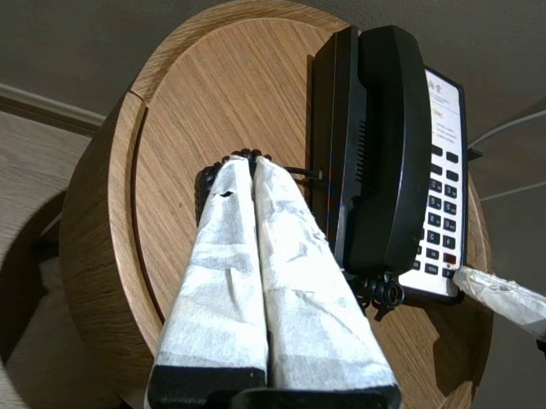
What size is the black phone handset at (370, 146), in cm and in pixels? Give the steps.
Real size ~ 22.1 cm
Edge pixels: (370, 29), (370, 301)
Apparent size = 301 - 29 = 272 px
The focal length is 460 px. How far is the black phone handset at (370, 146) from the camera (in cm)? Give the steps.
Distance from the camera = focal length * real size / apparent size = 460 * 22.1 / 272 = 37.4 cm
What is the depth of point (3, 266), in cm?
82.0
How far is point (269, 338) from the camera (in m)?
0.07
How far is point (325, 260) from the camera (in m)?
0.09
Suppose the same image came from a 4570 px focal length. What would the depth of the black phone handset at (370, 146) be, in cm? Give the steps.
Distance from the camera = focal length * real size / apparent size = 4570 * 22.1 / 272 = 371.3 cm
